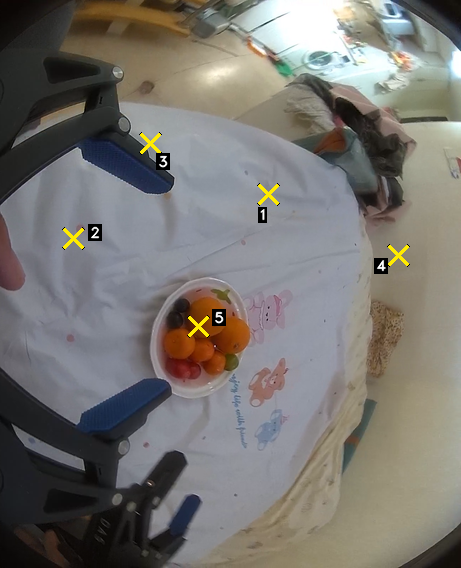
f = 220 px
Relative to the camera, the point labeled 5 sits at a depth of 12.1 inches.
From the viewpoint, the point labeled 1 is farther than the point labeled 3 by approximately 7.2 inches.
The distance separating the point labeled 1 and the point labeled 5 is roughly 11.6 inches.
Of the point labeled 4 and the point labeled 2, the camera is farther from the point labeled 4.
